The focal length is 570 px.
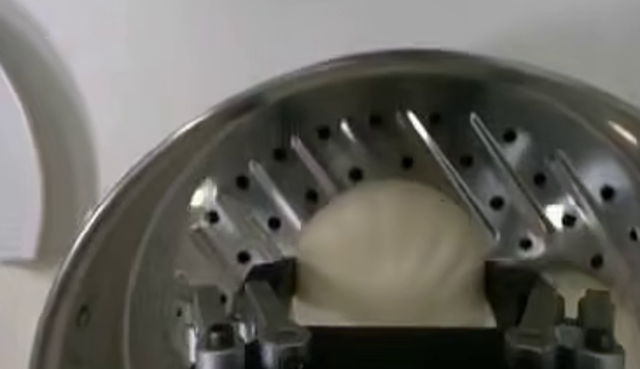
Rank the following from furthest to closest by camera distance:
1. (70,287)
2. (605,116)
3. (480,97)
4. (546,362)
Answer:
1. (480,97)
2. (70,287)
3. (605,116)
4. (546,362)

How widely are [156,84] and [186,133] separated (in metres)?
0.239

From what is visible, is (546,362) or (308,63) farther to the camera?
(308,63)

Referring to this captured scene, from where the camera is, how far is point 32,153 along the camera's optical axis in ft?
1.356

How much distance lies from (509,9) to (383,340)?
301 mm

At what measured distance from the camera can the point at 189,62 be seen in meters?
0.415

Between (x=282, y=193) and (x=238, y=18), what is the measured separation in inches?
7.14

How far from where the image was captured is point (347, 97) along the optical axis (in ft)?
0.858

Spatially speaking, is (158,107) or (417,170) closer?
(417,170)

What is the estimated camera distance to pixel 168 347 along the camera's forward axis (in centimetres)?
30.1

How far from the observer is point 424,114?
264mm

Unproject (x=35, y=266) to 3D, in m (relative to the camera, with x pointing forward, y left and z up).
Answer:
(0.251, 0.118, -0.034)

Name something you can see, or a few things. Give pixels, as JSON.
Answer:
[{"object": "baozi", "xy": [389, 250]}]

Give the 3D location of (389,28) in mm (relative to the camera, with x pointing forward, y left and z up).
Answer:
(397, -49, 110)

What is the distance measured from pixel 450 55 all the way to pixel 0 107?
0.352 m

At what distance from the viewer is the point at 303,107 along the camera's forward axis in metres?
0.264

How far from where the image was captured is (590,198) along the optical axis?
0.264 metres

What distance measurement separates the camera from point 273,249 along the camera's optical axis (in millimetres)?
284
